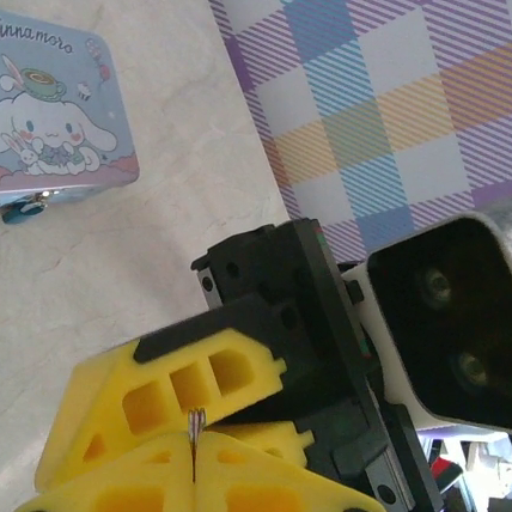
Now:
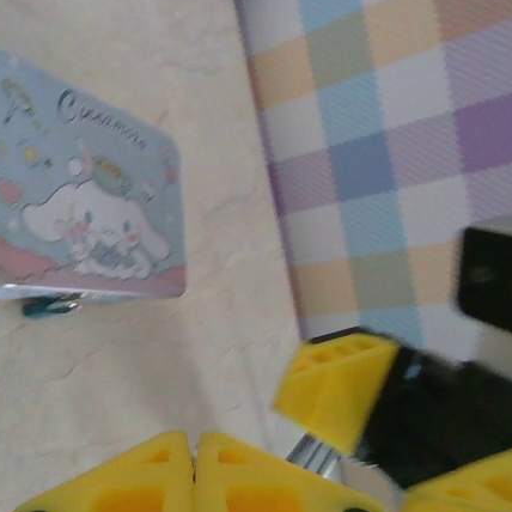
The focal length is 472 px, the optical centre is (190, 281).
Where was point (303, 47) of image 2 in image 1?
out of view
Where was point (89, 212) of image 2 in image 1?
[29, 121]
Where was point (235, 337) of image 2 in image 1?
[214, 214]
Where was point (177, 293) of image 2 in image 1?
[132, 179]
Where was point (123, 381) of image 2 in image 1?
[109, 265]
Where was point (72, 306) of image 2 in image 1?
[43, 207]
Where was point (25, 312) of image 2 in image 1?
[5, 219]
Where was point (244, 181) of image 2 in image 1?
[201, 62]
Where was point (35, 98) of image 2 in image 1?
out of view
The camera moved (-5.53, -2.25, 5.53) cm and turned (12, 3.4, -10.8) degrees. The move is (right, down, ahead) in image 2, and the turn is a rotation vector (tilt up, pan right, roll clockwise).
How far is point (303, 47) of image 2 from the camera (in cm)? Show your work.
In image 1: out of view, so can't triangulate
Depth by eye ≈ 72.6 cm
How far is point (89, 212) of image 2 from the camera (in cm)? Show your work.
In image 1: (29, 121)
Lens distortion: small
Without the rotation = (29, 121) rotated by (-12, -3.4, 10.8) degrees = (30, 194)
Disparity in x = 30 - 89 = -59 px
Pixels from centre = 30 - 190 = -160 px
Depth = (focal length × move right - pixels from centre × move ahead) / disparity = (472 × (-5.53) - (-160) × 5.53) / (-59) = (-2610.16 - (-884.8)) / (-59) = -1725.36 / (-59) = 29.2 cm
